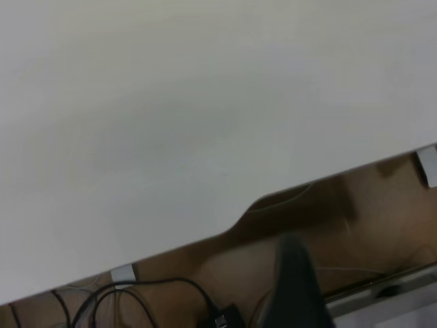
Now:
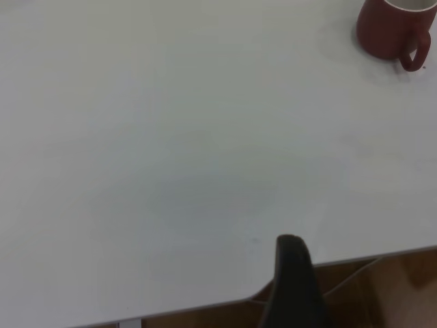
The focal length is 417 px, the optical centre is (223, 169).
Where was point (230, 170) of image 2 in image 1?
[188, 105]
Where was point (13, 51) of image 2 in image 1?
out of view
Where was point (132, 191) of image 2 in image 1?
[85, 143]
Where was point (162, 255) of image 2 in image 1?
[130, 206]
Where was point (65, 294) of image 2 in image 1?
[38, 260]
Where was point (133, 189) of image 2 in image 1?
[86, 140]
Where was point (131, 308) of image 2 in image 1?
[108, 262]
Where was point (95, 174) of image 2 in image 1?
[41, 130]
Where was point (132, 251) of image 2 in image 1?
[99, 206]
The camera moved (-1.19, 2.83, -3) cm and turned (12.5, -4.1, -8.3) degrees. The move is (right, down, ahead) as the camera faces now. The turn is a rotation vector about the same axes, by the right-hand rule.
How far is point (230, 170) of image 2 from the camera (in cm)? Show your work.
Match in image 1: (188, 105)
Lens distortion: small
Without the rotation = (188, 105) rotated by (-12.5, 4.1, 8.3) degrees = (221, 194)
Shift in y = 194 - 170 = 24 px
Pixels from centre = 194 - 169 = 25 px
Depth = (focal length * move down - pixels from centre * move ahead) / shift = (417 * 2.83 - 25 * (-3)) / 24 = (1180.11 - (-75)) / 24 = 1255.11 / 24 = 52.3 cm
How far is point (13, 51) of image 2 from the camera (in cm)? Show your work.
Match in image 1: out of view, so can't triangulate
Estimated depth: about 60.6 cm
